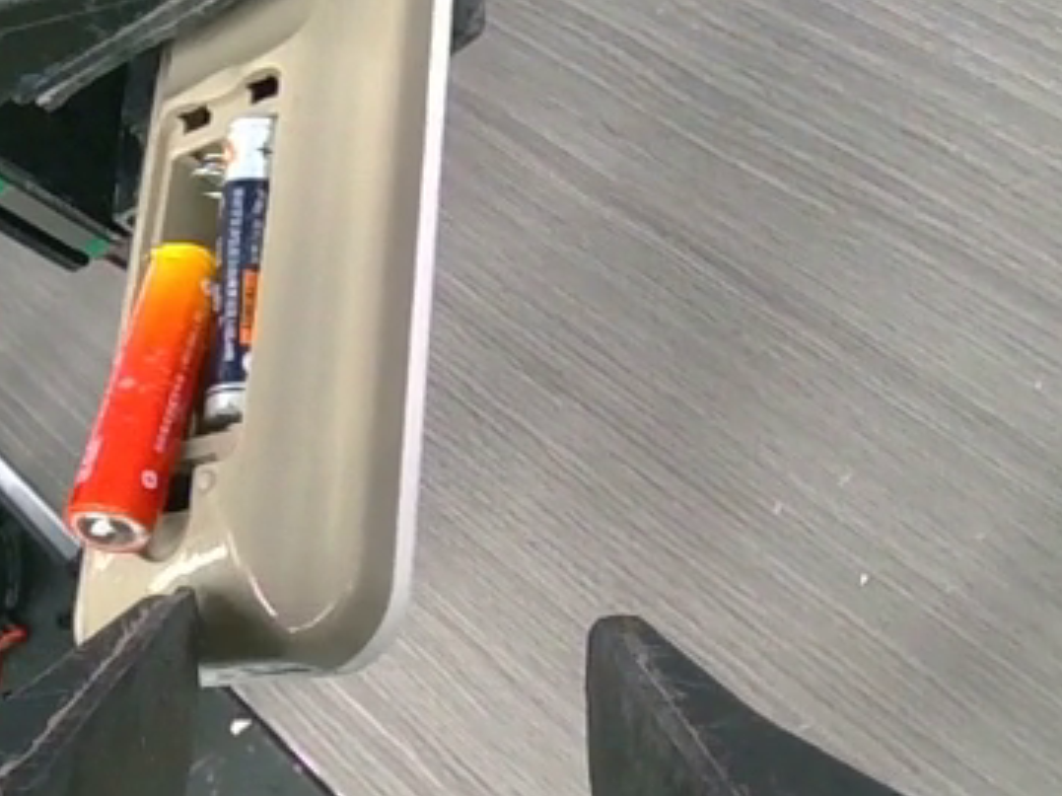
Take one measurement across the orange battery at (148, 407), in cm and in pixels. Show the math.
Physical size: about 4.3 cm
Edge pixels: (101, 549), (202, 246)
Size in pixels = sqrt((202 - 101)^2 + (549 - 246)^2) = 319 px
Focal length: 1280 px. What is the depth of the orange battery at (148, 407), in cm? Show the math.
Depth = focal length * physical size / size in pixels = 1280 * 4.3 / 319 = 17.3 cm
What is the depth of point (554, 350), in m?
0.451
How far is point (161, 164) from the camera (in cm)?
18.3
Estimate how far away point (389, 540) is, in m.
0.150
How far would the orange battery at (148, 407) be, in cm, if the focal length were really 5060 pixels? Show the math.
Depth = focal length * physical size / size in pixels = 5060 * 4.3 / 319 = 68.2 cm
